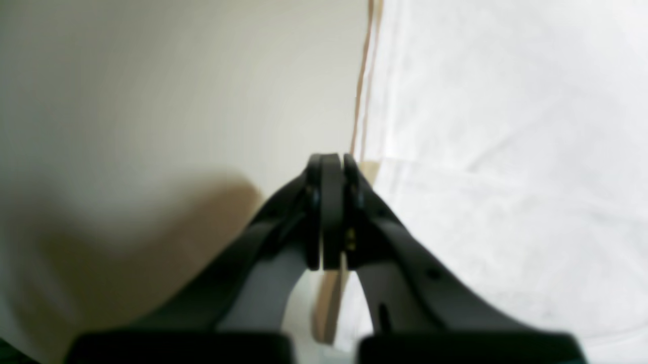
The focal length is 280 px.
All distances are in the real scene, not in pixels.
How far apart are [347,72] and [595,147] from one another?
0.156 meters

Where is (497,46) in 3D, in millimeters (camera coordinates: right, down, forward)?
(108, -89, 175)

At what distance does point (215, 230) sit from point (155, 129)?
0.298 feet

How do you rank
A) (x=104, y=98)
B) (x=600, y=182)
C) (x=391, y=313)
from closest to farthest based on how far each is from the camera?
(x=391, y=313) → (x=600, y=182) → (x=104, y=98)

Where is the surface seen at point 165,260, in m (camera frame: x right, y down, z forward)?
(-0.110, 0.051, 0.184)

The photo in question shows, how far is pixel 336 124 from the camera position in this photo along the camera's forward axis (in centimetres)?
18.2

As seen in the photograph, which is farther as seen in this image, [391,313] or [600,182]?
[600,182]

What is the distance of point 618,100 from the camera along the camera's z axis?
0.160 metres

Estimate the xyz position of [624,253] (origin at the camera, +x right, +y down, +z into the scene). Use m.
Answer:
(0.161, 0.037, 0.147)

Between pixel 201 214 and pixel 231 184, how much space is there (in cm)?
2.8

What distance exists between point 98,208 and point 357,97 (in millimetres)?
201

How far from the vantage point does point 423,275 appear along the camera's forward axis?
0.208 feet

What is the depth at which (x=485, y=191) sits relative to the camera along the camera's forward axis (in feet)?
0.527

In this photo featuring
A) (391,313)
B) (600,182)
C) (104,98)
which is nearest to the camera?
(391,313)

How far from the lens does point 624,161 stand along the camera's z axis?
15.4cm

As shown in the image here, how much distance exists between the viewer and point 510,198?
0.158m

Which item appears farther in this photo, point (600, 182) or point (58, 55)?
point (58, 55)

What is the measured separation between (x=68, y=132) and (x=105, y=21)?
0.323ft

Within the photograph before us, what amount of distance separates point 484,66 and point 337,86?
0.094 meters

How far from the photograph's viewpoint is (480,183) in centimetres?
16.2

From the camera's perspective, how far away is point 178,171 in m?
0.193

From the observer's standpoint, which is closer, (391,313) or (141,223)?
(391,313)

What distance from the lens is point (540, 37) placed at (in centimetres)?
17.2
